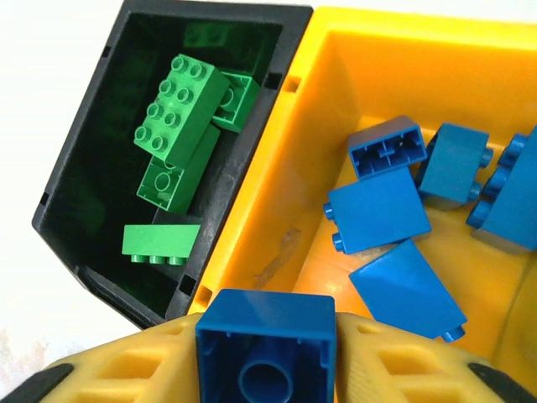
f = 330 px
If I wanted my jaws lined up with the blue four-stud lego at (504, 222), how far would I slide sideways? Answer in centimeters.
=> Estimate: 9.3 cm right.
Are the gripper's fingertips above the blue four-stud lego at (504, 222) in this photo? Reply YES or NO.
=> NO.
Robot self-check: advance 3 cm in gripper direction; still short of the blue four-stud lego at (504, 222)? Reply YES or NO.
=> YES.
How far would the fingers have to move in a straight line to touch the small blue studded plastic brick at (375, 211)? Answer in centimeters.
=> It's 8.0 cm.
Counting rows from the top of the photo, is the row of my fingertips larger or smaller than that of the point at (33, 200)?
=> The row number is larger for the fingertips.
